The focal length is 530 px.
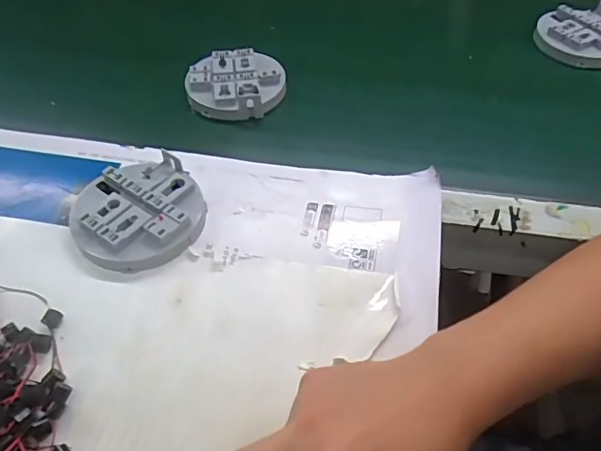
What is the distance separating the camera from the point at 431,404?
272mm

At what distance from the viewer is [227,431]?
12.90 inches

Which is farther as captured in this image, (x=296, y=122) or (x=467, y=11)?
(x=467, y=11)

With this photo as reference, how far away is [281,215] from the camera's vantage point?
44.1cm

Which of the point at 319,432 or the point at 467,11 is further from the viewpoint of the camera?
the point at 467,11

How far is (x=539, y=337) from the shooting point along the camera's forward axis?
0.946ft

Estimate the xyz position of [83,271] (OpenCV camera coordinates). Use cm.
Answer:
(-16.5, 3.5, 40.8)

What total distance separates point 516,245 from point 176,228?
27.6cm

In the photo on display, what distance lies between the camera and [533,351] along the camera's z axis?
0.283 meters

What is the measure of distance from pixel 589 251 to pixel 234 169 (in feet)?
0.944

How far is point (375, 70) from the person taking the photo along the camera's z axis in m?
0.611

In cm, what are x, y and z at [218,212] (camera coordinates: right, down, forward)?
(-6.8, -1.1, 44.6)

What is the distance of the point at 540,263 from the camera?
0.449 metres

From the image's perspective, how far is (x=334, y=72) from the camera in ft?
2.061

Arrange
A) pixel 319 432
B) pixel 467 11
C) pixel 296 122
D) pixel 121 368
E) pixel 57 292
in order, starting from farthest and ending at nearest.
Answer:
pixel 467 11 > pixel 296 122 > pixel 57 292 > pixel 121 368 > pixel 319 432

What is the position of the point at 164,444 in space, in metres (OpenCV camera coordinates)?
(-0.082, 0.133, 0.324)

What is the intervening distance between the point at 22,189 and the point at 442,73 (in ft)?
1.452

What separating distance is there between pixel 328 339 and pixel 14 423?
19.8 centimetres

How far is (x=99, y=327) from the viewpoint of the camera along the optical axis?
1.243 ft

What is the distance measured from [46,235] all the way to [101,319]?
0.321 ft

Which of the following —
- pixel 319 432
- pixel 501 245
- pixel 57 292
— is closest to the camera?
pixel 319 432

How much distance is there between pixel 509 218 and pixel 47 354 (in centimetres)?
36.5
